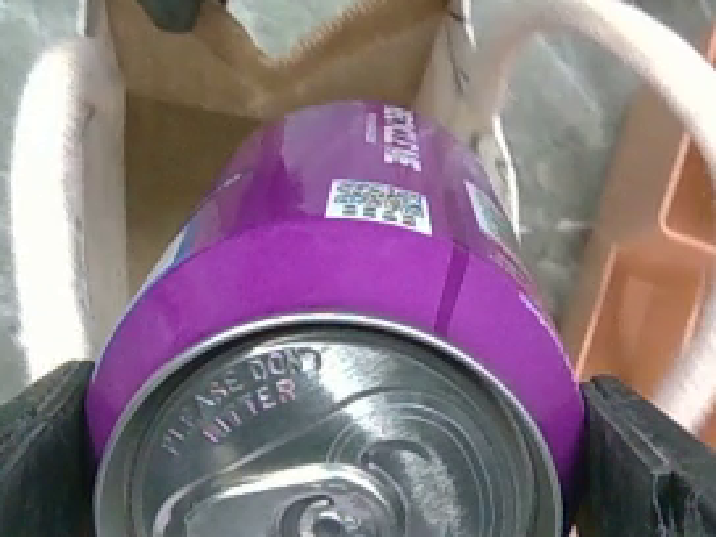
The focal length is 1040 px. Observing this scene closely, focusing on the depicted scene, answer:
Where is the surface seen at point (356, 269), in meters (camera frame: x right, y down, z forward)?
(0.000, 0.000, 0.116)

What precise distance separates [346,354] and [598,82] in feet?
1.16

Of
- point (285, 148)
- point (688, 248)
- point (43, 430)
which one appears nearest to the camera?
point (43, 430)

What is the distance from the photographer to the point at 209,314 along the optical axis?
116 millimetres

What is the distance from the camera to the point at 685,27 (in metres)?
0.44

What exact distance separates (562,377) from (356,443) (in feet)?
0.09

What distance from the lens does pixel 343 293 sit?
0.374 ft

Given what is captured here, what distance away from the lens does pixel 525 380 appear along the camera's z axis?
0.386 ft

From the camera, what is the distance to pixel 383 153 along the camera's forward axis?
0.499 ft

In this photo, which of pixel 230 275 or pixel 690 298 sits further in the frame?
pixel 690 298

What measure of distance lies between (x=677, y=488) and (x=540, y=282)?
0.33 m

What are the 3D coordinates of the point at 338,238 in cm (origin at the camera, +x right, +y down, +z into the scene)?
(-0.2, -0.4, 12.0)

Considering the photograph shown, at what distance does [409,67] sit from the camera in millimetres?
316

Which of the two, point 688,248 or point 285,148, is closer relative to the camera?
point 285,148

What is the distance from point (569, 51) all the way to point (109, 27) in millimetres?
227

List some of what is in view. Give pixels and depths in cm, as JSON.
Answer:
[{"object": "purple can", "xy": [319, 261], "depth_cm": 11.7}]

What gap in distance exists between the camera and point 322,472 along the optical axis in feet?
0.38

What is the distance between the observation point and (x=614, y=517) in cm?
12.2
